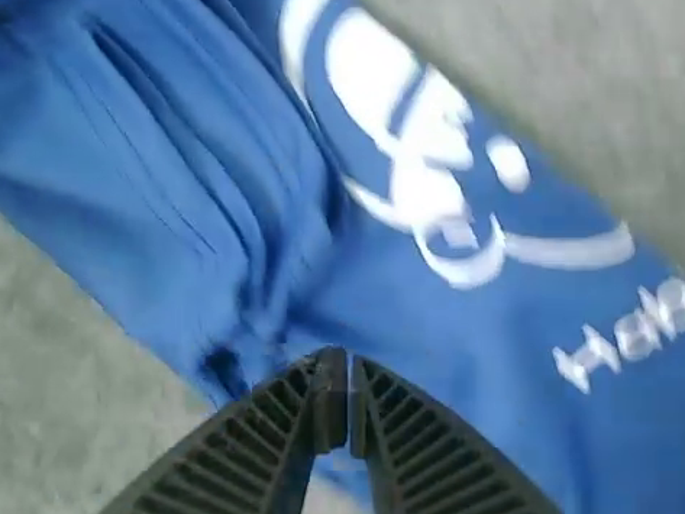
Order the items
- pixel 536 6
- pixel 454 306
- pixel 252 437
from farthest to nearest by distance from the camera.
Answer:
1. pixel 454 306
2. pixel 536 6
3. pixel 252 437

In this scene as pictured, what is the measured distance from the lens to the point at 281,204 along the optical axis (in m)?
0.223

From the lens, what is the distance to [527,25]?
7.90 inches

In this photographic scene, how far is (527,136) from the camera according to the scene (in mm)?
211

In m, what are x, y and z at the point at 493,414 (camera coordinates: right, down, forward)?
(0.057, 0.060, 0.242)

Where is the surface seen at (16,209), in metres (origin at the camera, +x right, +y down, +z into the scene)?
(-0.109, -0.016, 0.230)

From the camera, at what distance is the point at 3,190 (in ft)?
0.746

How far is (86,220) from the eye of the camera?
0.229 meters

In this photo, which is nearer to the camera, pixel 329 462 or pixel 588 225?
pixel 588 225

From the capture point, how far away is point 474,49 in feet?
0.669

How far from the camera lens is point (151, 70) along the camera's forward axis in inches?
8.36

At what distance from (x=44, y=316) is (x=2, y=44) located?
3.61 inches

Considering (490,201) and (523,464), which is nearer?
(490,201)

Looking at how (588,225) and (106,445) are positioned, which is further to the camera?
(106,445)

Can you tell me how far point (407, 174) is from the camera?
217 millimetres

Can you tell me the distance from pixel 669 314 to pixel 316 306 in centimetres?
12.6

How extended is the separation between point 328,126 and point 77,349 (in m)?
0.122

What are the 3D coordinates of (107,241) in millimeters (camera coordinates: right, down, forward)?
(-80, -5, 231)

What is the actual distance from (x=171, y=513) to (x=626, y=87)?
184 millimetres

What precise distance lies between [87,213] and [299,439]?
0.491 feet

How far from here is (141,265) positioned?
0.233m

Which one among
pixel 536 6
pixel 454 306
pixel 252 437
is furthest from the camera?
pixel 454 306

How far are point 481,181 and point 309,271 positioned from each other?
0.067m
